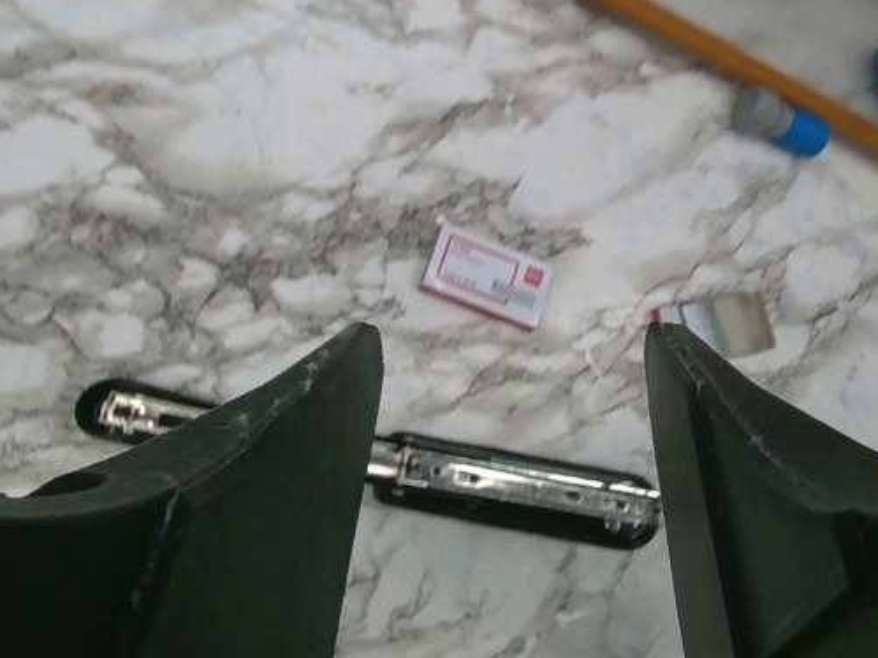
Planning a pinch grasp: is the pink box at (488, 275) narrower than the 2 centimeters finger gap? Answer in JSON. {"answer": false}
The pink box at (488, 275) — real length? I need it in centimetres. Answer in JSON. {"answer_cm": 6.8}
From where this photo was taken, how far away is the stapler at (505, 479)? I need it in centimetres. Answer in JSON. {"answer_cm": 38.2}
